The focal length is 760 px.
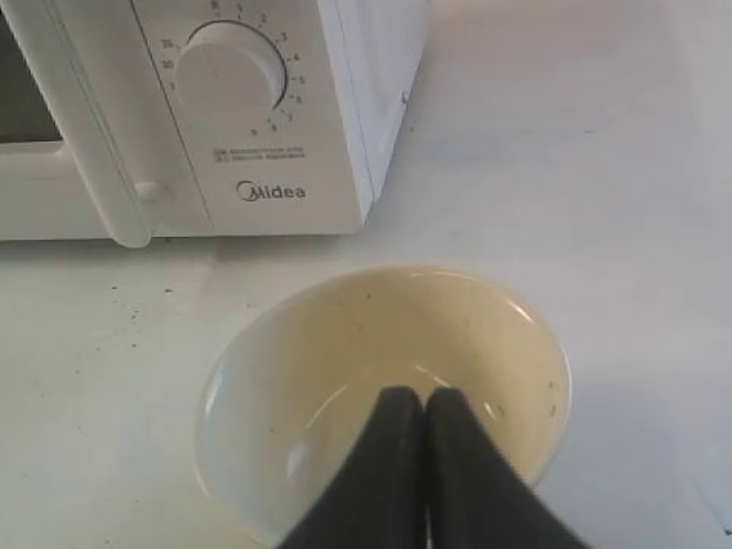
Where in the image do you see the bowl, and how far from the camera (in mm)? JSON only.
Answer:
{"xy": [382, 340], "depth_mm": 319}

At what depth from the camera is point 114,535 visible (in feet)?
0.950

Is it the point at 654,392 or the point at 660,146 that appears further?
the point at 660,146

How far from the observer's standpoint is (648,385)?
30.4 cm

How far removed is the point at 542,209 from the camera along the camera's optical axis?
1.335ft

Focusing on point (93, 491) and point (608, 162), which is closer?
point (93, 491)

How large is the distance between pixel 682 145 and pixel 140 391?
326mm

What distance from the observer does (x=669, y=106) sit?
474mm

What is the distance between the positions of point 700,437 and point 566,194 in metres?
0.170

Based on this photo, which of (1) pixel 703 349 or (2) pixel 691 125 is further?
(2) pixel 691 125

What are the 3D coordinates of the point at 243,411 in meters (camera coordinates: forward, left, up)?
(0.293, 0.046, -0.052)

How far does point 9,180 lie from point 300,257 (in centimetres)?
15.4

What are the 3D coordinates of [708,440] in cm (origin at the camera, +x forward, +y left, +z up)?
(28.0, -12.7, -6.2)

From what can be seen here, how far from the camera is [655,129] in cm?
45.5

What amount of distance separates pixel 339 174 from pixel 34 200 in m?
0.170

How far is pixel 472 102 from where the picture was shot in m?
0.517

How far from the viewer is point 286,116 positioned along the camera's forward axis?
34.2cm

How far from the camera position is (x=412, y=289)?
0.306m
